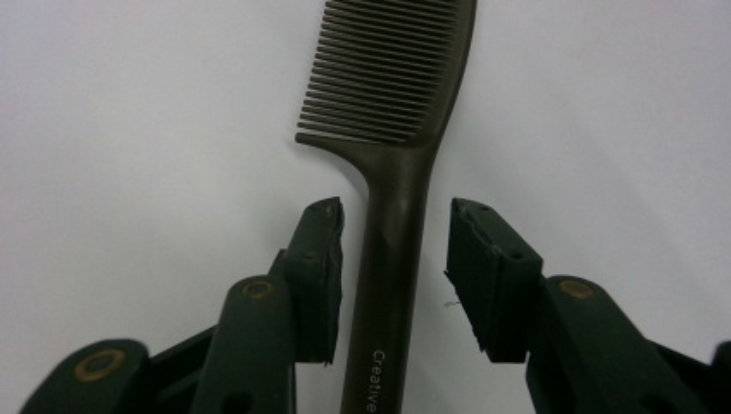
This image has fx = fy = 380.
**Question:** Report the point-to-point distance between the spot at (131, 185) and the long straight handle at (392, 259). A rough figure will do. Tell me briefly.
**Answer:** Somewhere around 85 millimeters.

**Question:** Tell me the distance from the viewpoint to the long straight handle at (392, 259). A rough figure will do. Answer in a sentence.
**Answer:** The depth is 98 millimeters.

**Question:** Depth-wise, which is further back, the spot at (592, 80) or the spot at (74, 78)? Answer in a sentence.
**Answer:** That would be the spot at (592, 80).

